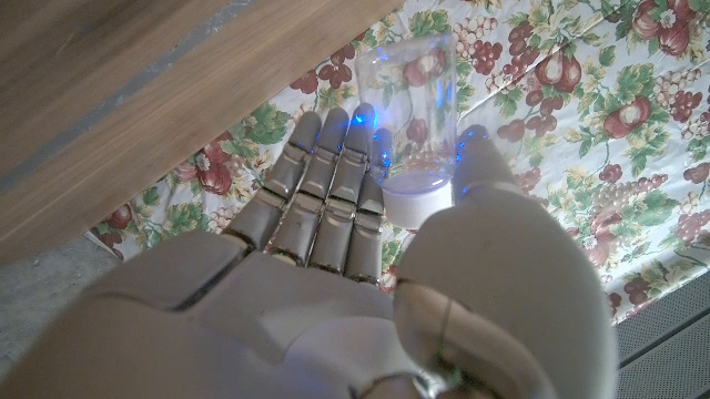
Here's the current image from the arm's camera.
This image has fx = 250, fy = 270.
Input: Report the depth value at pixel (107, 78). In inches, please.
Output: The camera is 7.6 inches from pixel (107, 78).
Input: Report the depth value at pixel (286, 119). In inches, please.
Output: The camera is 18.6 inches from pixel (286, 119).
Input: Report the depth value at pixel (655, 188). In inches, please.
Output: The camera is 20.8 inches from pixel (655, 188).
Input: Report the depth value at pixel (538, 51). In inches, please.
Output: The camera is 18.6 inches from pixel (538, 51).
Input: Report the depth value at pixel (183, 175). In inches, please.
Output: The camera is 19.2 inches from pixel (183, 175).
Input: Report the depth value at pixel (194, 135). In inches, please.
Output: The camera is 15.6 inches from pixel (194, 135).
